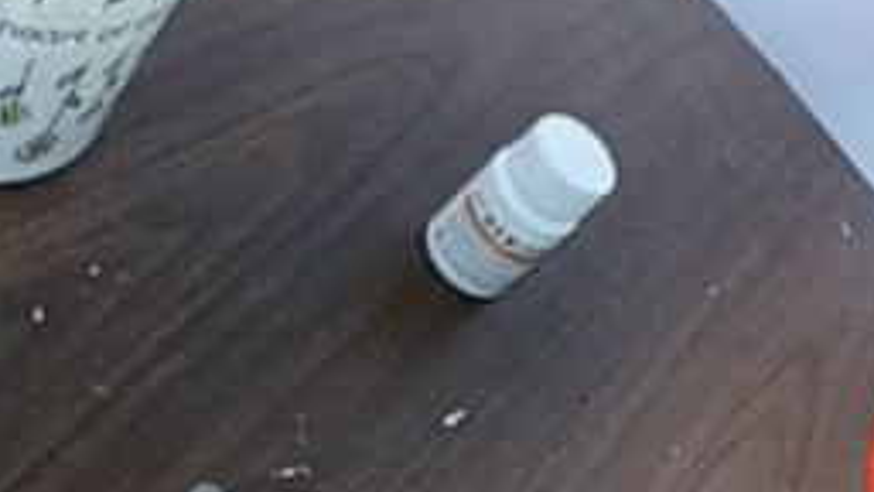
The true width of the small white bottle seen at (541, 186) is 32 mm.
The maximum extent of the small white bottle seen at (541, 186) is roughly 63 mm.
